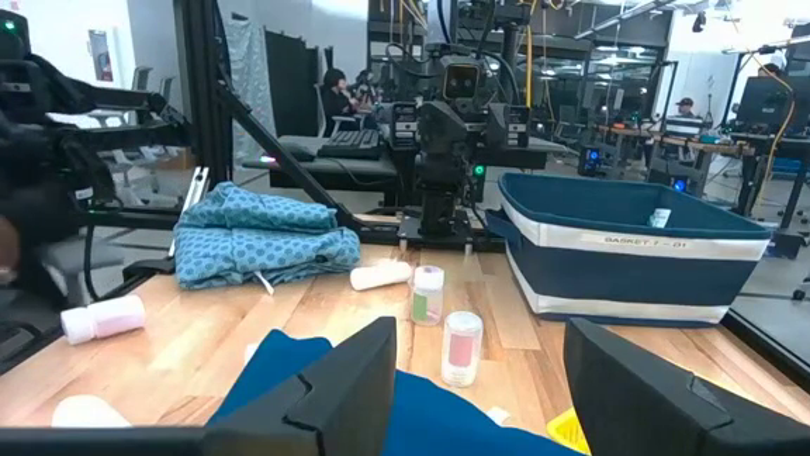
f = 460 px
If this photo is mirrored horizontally, which side of the vial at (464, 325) will the white cap at (79, 330) be on, right or left?

right

To help someone find the white cap at (79, 330), should I tell them to look right of the vial in the image?

no

The yellow basket at (564, 428) sits toward which compass direction, east or west, if this photo was taken with the camera level and looking south?

west

If the teal patterned cloth at (248, 232) is the target, which direction of camera turn would worsen the aim, right or left?

right

